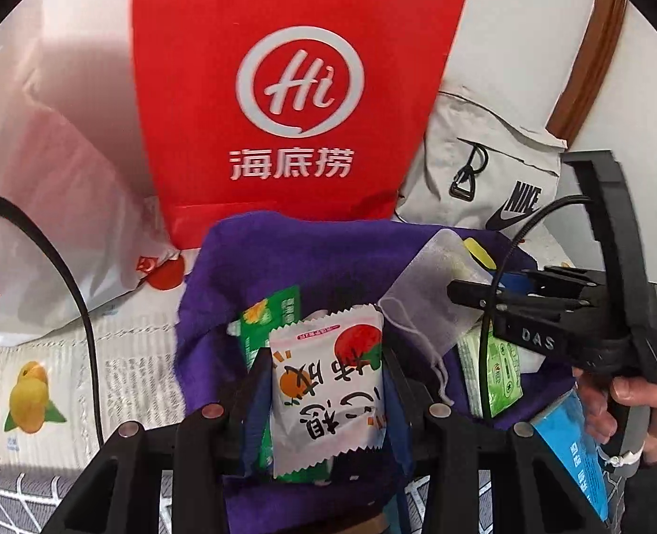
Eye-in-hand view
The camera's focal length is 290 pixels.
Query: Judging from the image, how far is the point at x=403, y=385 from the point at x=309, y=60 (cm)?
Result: 18.7 centimeters
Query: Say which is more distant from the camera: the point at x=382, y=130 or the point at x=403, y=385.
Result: The point at x=382, y=130
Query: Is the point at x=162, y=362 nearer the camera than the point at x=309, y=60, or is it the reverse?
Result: The point at x=309, y=60
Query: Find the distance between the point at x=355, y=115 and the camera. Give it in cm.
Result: 19.4 centimeters
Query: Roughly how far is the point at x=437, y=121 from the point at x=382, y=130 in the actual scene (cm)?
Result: 9.4 centimeters
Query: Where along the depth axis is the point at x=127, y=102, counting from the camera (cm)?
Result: 21.7 centimeters
